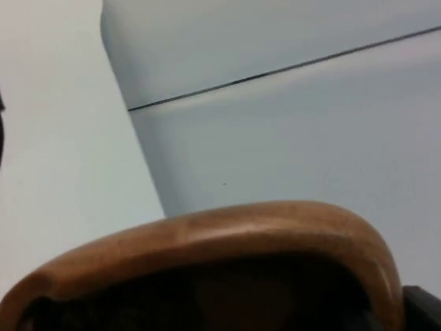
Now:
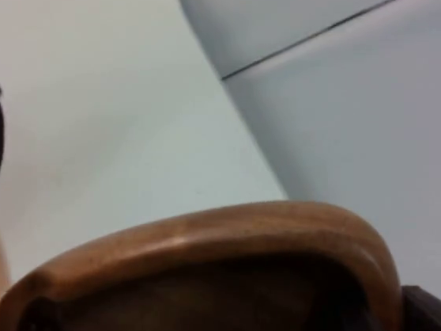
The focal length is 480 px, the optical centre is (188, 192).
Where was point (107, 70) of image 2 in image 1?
[18, 84]
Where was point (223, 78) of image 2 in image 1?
[129, 110]
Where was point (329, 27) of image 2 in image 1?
[230, 83]
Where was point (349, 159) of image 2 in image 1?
[233, 201]
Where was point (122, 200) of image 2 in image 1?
[18, 216]
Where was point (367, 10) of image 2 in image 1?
[262, 76]
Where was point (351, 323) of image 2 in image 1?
on the gripper
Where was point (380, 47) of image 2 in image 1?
[270, 109]
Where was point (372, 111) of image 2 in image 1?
[257, 161]
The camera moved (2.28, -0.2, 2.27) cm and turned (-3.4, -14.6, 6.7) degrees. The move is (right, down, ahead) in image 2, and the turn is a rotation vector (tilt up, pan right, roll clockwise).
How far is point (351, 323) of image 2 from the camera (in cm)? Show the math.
In image 1: it moves with the camera, so can't triangulate
Depth ≈ 9.7 cm
